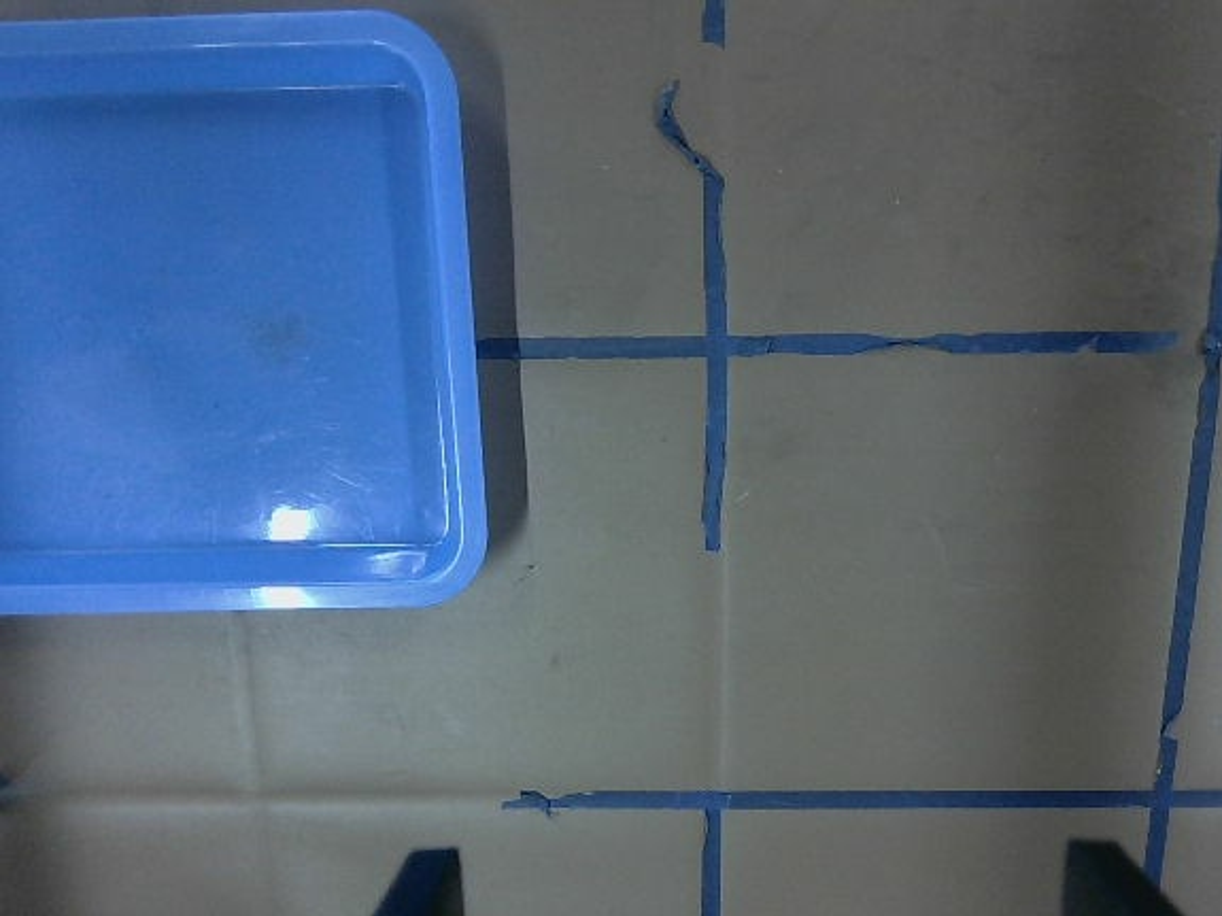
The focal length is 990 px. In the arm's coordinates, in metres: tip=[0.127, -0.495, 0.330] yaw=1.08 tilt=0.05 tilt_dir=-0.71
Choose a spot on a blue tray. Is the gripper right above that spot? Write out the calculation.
Blue tray: at (239, 362)
Going straight down, the gripper lands at: (717, 518)
Error right in the image ≈ -0.229 m
Error up in the image ≈ 0.082 m
Image right, in the arm's axes = (cos(yaw), sin(yaw)) = (cos(1.08), sin(1.08)) = (0.471, 0.882)
Image up, in the arm's axes = (-sin(yaw), cos(yaw)) = (-0.882, 0.471)
Move = error right × image right + error up × image up = -0.229 × (0.471, 0.882) + 0.082 × (-0.882, 0.471) = (-0.180, -0.163) m
Goal = tip + move = (0.127, -0.495) + (-0.180, -0.163) = (-0.053, -0.658) m
Distance to move = √((-0.180)² + (-0.163)²) = 0.243 m
Lined up (within 0.02 m)? 0.243 ≥ 0.02, so no
